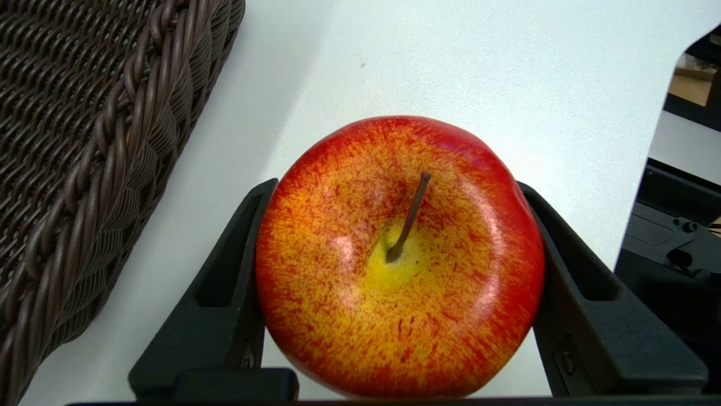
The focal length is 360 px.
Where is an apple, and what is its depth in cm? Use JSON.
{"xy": [399, 323], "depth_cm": 7.3}
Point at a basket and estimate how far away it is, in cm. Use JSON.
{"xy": [111, 62], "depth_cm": 22.0}
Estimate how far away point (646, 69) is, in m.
0.244
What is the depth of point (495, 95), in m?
0.237
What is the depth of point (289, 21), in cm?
24.0
